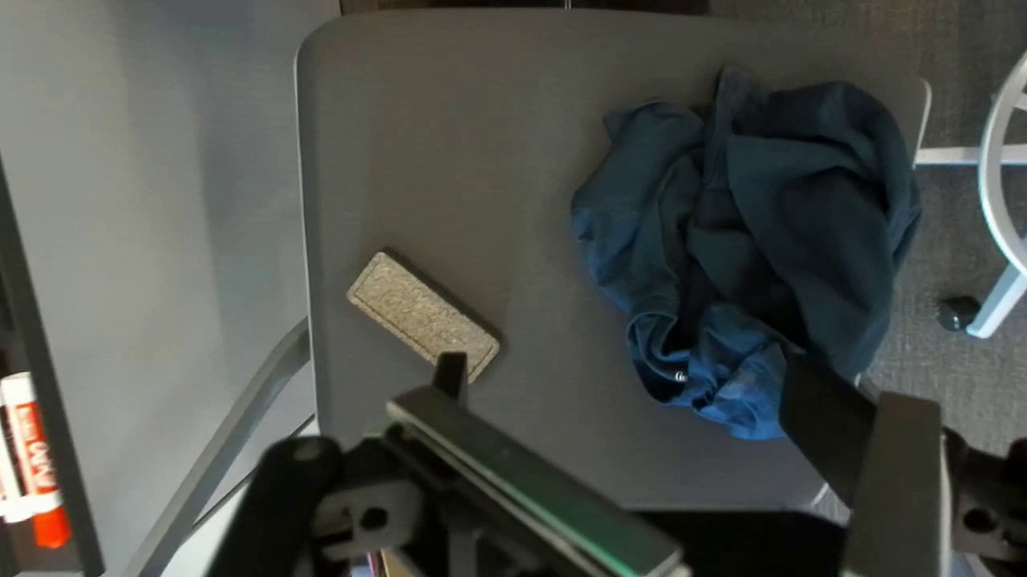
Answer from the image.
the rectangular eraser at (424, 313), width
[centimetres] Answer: 5.5
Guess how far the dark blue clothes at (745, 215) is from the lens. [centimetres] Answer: 41.7
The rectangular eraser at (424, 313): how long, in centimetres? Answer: 13.0
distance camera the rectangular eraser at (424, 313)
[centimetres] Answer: 48.8
